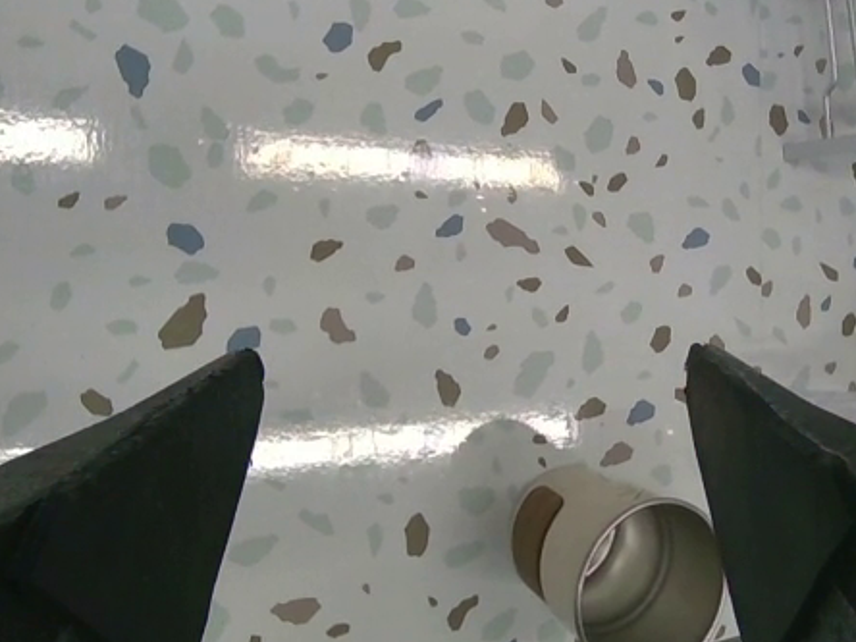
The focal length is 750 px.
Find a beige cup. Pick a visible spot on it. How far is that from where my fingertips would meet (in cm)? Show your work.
Where the fingertips would meet: at (475, 358), depth ≈ 14.8 cm
Beige cup: at (617, 556), depth ≈ 38.0 cm
Ahead = object depth − fingertip depth = 38.0 − 14.8 = 23.2 cm
Right of the fingertips ≈ 5.9 cm
Down from the fingertips ≈ 13.9 cm
Distance = √(ahead² + right² + down²) = √(23.2² + 5.9² + 13.9²) = 27.7 cm
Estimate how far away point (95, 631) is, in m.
0.09
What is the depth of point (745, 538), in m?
0.11
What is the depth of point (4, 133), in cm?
29.4
